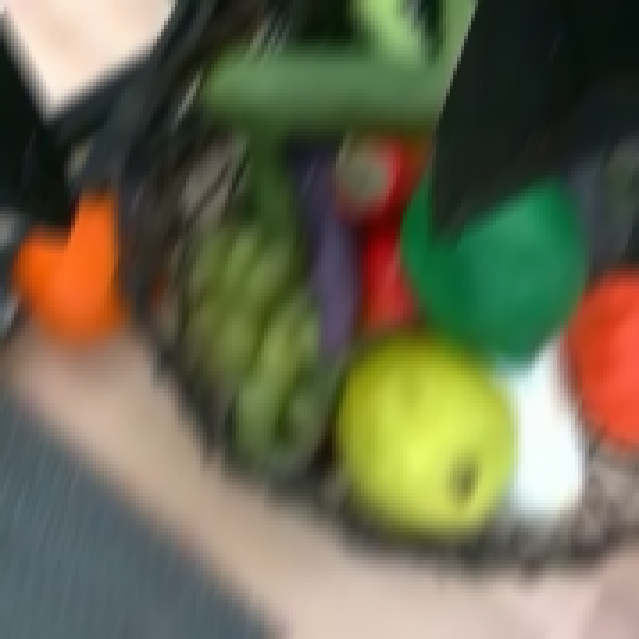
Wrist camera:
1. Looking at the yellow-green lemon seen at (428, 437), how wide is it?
Looks like 0.067 metres.
